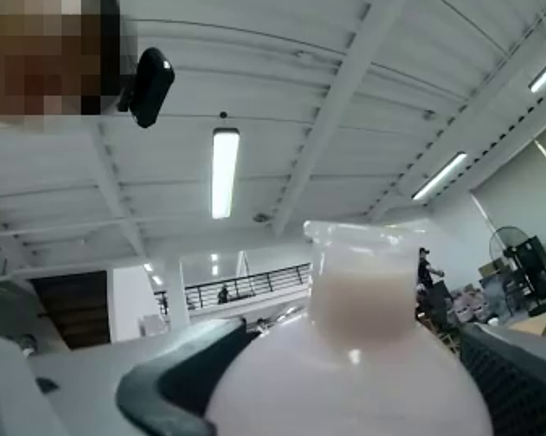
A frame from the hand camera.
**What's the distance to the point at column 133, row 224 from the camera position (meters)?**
2.995 m

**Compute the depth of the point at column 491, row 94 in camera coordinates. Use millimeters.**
1887 mm

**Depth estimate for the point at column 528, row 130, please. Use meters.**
2.457 m

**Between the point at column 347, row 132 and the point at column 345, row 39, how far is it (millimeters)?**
1049 mm

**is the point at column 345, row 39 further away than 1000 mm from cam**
yes

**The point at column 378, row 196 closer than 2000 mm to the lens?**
no

